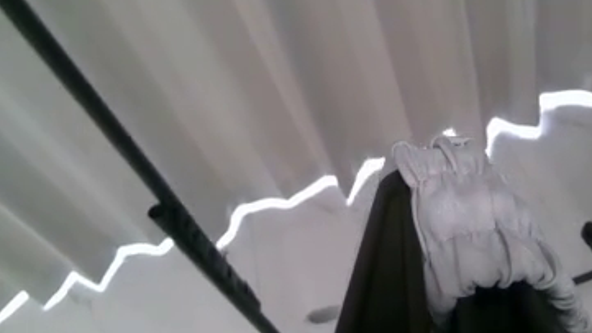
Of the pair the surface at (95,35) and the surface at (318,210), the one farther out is the surface at (318,210).
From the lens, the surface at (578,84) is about 4.8 ft away.
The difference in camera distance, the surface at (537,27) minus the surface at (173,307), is -0.8 ft.
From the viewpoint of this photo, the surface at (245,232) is 5.3 ft away.
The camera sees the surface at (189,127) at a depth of 4.6 ft.
